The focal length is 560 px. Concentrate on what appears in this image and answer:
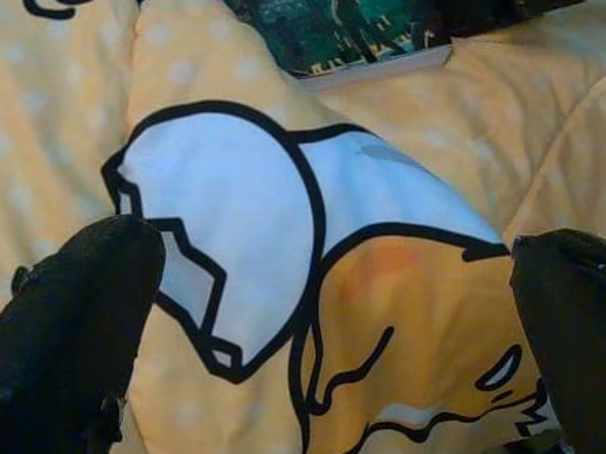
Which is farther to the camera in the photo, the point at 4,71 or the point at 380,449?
the point at 380,449

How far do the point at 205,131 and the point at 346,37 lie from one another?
0.105 m

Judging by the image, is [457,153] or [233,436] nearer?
[233,436]

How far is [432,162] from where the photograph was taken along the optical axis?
0.276 meters

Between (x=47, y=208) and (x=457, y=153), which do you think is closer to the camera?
(x=47, y=208)

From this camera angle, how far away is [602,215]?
327 millimetres

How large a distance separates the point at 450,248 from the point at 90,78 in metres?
0.182

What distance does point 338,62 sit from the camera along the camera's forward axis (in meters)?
0.294

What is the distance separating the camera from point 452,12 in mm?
306

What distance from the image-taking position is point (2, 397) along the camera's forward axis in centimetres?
5.8

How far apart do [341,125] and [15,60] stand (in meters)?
0.154

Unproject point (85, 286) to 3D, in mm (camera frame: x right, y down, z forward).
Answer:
(-29, 8, 74)

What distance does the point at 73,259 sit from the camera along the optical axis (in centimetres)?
8.0

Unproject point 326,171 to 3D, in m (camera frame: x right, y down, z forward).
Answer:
(0.010, -0.024, 0.247)

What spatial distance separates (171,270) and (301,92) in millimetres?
102

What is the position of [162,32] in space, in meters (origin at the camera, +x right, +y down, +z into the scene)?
(-0.068, -0.093, 0.260)

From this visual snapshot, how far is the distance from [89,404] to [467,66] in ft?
0.909

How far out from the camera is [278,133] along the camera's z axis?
247 mm

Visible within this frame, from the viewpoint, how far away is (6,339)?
0.064 m

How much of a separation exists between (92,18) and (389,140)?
0.511 feet

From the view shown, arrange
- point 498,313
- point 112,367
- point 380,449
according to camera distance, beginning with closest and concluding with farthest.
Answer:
point 112,367, point 498,313, point 380,449

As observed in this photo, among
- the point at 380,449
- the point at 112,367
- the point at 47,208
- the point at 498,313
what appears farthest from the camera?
the point at 380,449

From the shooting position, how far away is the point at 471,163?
281 mm
